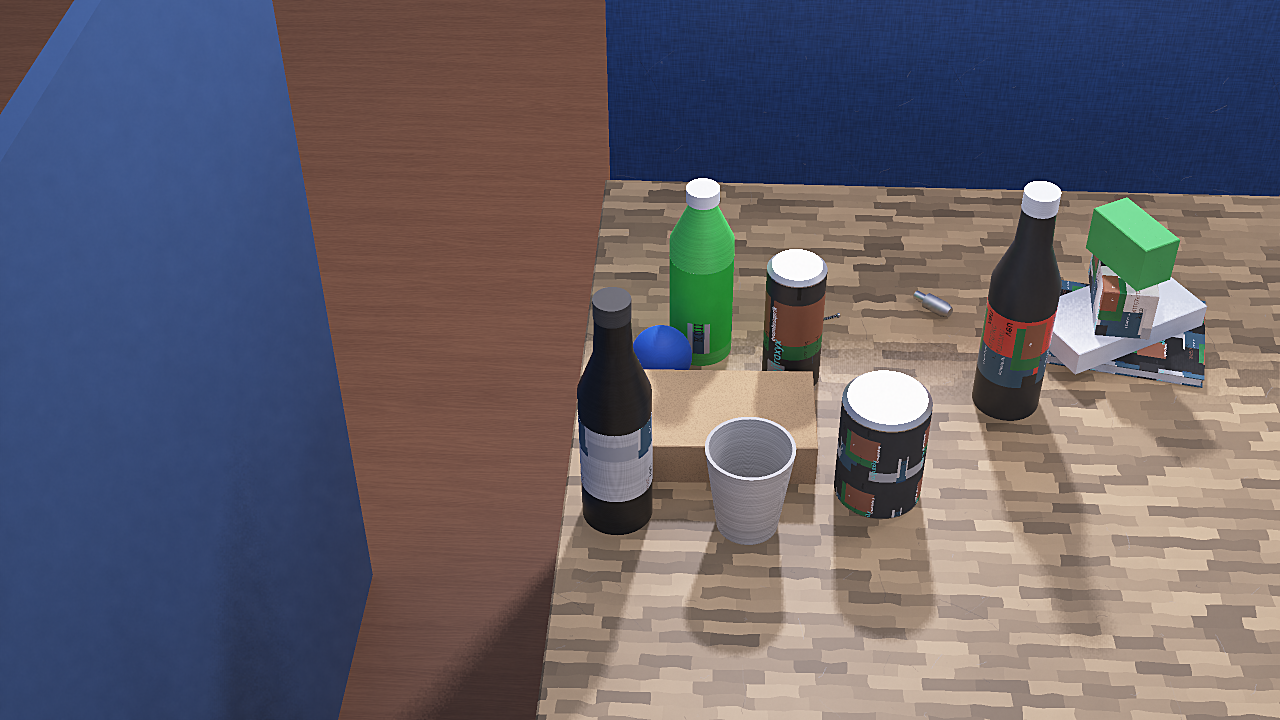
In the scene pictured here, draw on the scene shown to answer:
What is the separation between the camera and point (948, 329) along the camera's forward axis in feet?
5.191

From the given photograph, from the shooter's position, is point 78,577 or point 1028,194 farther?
point 1028,194

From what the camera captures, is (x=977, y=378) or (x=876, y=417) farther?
(x=977, y=378)

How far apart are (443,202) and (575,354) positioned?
481mm

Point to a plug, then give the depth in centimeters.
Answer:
[933, 304], 159.2 centimeters

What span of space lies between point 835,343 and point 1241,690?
1.622ft

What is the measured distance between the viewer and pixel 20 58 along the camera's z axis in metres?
3.290

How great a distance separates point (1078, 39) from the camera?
71.97 inches

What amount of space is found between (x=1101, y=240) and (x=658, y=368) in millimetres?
423

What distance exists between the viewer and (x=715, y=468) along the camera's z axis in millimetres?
1319

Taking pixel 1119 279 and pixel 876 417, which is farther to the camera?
pixel 1119 279

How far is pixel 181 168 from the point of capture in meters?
1.411

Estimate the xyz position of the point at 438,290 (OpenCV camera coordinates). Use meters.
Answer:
(-0.332, -0.115, 2.713)

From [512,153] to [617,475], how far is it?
1.756 meters

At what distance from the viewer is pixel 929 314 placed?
160.0 centimetres

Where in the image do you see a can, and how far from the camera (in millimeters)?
(882, 444), 1332 millimeters

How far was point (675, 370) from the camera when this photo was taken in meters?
1.475

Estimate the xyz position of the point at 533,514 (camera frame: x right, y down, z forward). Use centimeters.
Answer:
(-15.1, 21.9, 232.6)

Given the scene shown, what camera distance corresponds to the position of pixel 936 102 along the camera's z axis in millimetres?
1892
